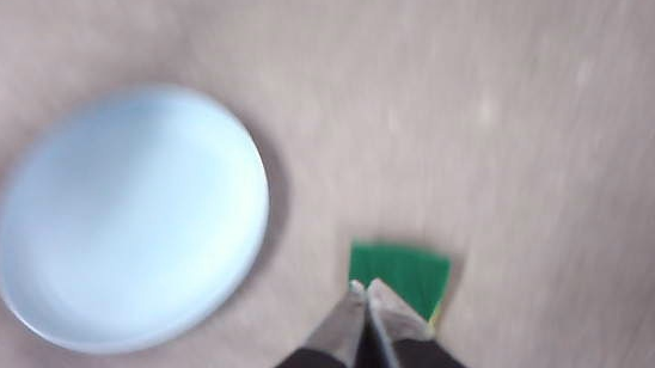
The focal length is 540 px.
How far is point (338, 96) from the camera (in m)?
0.455
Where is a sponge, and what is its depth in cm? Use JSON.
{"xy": [399, 277], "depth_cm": 34.5}
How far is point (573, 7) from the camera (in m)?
0.475
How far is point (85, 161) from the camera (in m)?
0.429
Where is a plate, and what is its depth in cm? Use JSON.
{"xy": [133, 219], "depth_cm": 41.1}
